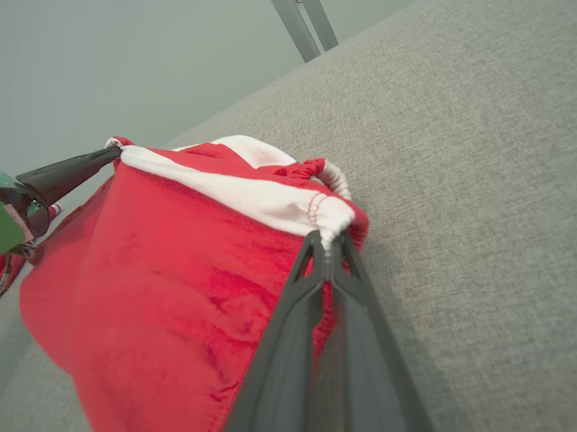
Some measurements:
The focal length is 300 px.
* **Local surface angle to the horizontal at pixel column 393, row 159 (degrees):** 0
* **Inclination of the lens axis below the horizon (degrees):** 42
